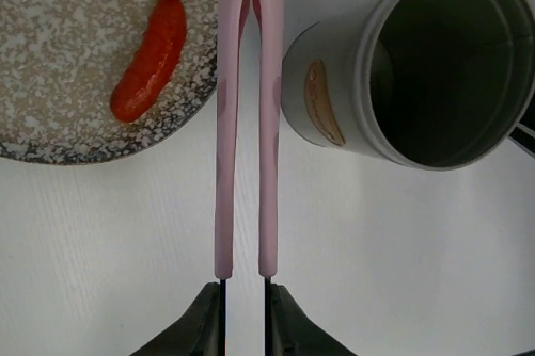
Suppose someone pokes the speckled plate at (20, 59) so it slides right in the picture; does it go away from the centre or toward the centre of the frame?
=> toward the centre
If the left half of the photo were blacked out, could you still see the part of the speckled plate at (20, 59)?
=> no
